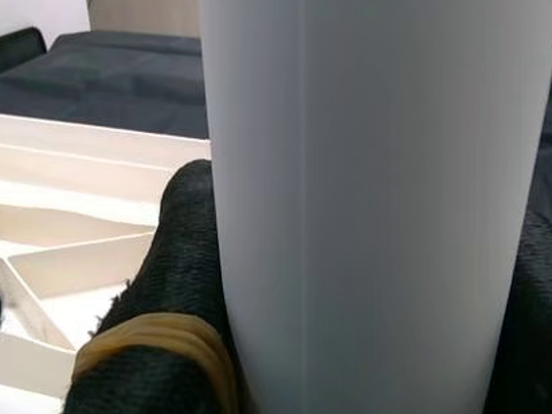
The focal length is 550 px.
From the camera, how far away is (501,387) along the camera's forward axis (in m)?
0.065

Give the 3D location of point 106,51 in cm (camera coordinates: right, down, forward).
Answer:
(-25.9, -23.8, 82.2)

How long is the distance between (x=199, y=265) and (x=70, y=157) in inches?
15.08

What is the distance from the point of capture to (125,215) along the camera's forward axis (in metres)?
0.394

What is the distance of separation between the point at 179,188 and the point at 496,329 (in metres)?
0.049

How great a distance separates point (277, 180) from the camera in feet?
0.181

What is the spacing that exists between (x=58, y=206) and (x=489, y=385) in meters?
0.386

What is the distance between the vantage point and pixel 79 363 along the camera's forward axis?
0.197 ft

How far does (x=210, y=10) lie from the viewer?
0.202 ft

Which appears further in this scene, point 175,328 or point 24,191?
point 24,191

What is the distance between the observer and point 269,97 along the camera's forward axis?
0.188 feet

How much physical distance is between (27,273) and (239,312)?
296mm

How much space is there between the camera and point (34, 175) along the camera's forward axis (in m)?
0.427

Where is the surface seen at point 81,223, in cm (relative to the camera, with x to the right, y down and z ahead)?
(-13.2, 1.1, 37.5)

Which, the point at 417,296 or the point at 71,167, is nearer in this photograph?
the point at 417,296

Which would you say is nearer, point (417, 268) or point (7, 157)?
point (417, 268)

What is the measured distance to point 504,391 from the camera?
0.065m

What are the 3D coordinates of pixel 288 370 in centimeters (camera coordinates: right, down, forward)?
(0.1, 1.7, 5.9)

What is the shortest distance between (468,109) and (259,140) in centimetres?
2.2

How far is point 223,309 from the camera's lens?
2.52 inches
